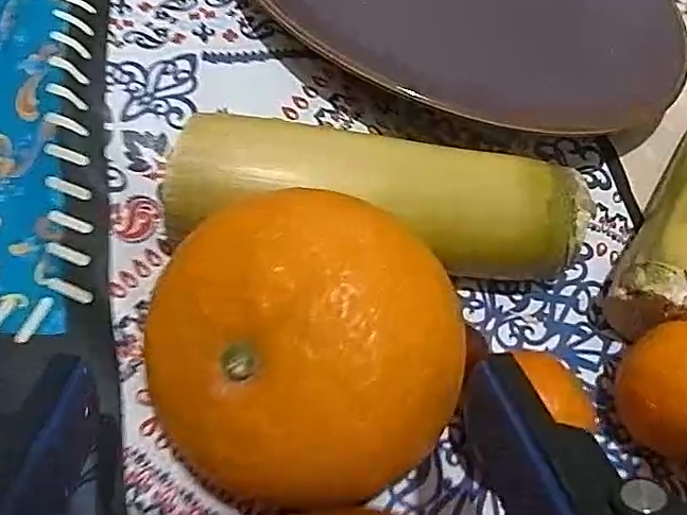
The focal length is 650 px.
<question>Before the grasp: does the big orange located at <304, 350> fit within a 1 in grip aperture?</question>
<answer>no</answer>
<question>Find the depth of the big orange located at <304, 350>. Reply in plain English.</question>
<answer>Seen from the camera, the big orange located at <304, 350> lies at a depth of 10.8 cm.</answer>
